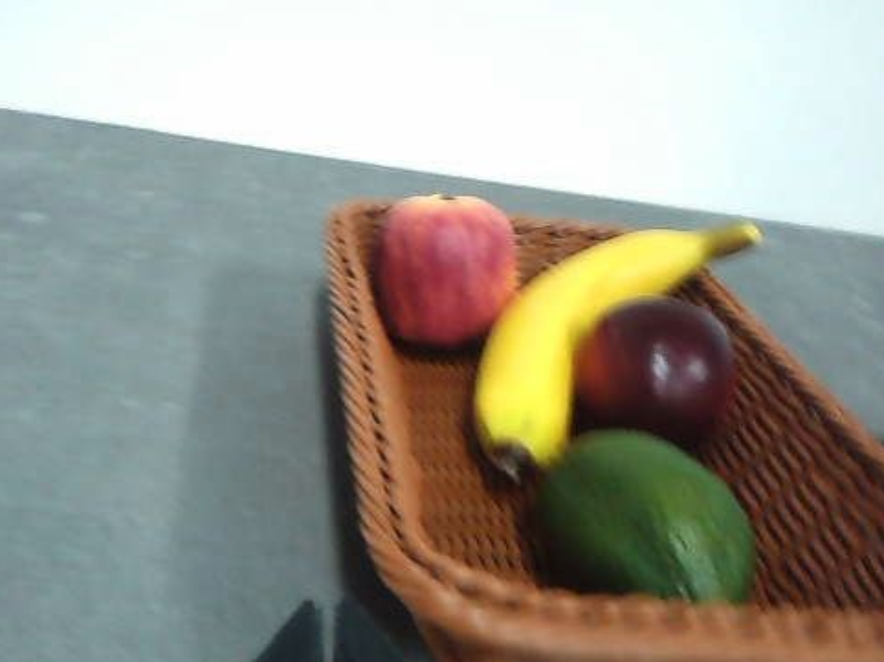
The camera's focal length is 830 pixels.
Which side of the fingers is the red apple @ (448, 253) on, and how far over? Tell me briefly.

53 millimeters right or so.

Which side of the fingers is the avocado @ (635, 516) on, and how far over? Tell me briefly.

92 millimeters right or so.

Which side of the fingers is the wicker basket @ (818, 486) on, and how far over? Tell me briefly.

180 millimeters right or so.

